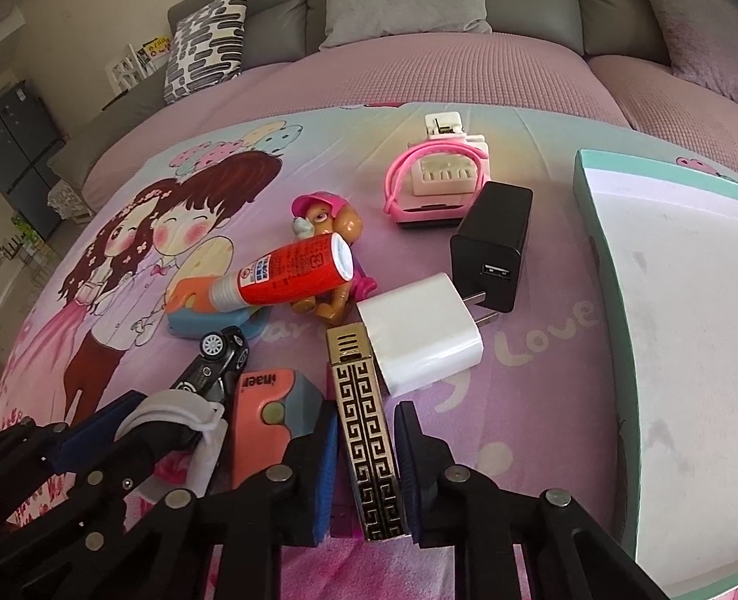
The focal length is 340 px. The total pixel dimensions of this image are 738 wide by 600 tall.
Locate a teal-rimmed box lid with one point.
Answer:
(683,347)

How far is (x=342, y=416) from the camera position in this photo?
11.0 cm

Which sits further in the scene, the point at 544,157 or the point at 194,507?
the point at 544,157

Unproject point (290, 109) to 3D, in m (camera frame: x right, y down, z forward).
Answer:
(-0.111, -0.277, 0.419)

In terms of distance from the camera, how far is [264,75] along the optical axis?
748mm

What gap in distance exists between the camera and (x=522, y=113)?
25.4 centimetres

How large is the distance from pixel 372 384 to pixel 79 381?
25.6 centimetres

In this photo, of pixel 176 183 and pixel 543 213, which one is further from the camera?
pixel 176 183

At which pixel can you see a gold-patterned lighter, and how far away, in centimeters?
(366, 438), 10.5 centimeters

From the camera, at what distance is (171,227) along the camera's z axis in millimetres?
272

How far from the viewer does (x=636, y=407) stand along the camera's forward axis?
80 mm

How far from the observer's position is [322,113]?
1.107 feet

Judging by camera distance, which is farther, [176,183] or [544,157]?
[176,183]

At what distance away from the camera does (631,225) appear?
153 millimetres

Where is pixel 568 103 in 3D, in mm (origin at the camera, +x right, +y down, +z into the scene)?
(233, -234, 290)

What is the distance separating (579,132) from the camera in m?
0.223

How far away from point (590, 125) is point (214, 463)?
1.213 feet

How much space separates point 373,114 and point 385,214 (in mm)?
166

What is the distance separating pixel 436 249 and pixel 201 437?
0.148m
